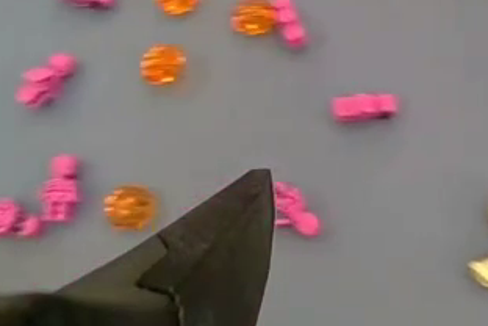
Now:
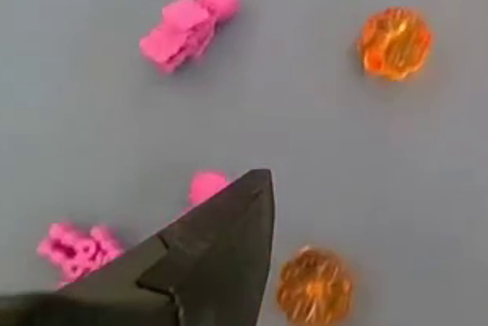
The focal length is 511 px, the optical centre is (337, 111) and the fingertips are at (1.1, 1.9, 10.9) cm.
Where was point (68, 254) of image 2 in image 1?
out of view
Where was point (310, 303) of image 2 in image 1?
[127, 213]
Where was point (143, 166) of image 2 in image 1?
[25, 162]
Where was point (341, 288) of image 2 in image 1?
[147, 203]
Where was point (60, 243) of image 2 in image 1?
out of view
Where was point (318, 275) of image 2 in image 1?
[131, 198]
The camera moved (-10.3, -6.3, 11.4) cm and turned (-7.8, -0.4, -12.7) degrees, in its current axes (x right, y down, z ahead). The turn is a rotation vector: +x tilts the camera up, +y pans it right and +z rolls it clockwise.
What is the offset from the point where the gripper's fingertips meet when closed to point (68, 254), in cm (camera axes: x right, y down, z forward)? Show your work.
In image 1: out of view, so can't triangulate
Estimated depth ≈ 14.3 cm
Right of the camera = (x - centre x) * depth / focal length = (68 - 337) * 14.3 / 511 = -7.5 cm
Down from the camera = (y - centre y) * depth / focal length = (254 - 111) * 14.3 / 511 = 4.0 cm
Offset = (right, down, depth) - fingertips = (-7.5, 4.0, 14.3) - (1.1, 1.9, 10.9) = (-8.6, 2.1, 3.4) cm
Between the fingers? no
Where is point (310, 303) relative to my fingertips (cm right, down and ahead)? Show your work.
In image 1: (127, 213)
Lens distortion: small
Without the rotation = (127, 213) rotated by (7.8, 0.4, 12.7) degrees = (124, 95)
Parallax in y = 95 - 303 = -208 px
Pixels from centre = 95 - 111 = -16 px
Depth = (focal length * move down - pixels from centre * move ahead) / parallax = (511 * (-6.3) - (-16) * 11.4) / (-208) = (-3219.3 - (-182.4)) / (-208) = -3036.9 / (-208) = 14.6 cm
Right of the camera = (x - centre x) * depth / focal length = (310 - 337) * 14.6 / 511 = -0.8 cm
Down from the camera = (y - centre y) * depth / focal length = (303 - 111) * 14.6 / 511 = 5.5 cm
Offset = (right, down, depth) - fingertips = (-0.8, 5.5, 14.6) - (1.1, 1.9, 10.9) = (-1.9, 3.6, 3.7) cm
Between the fingers? no
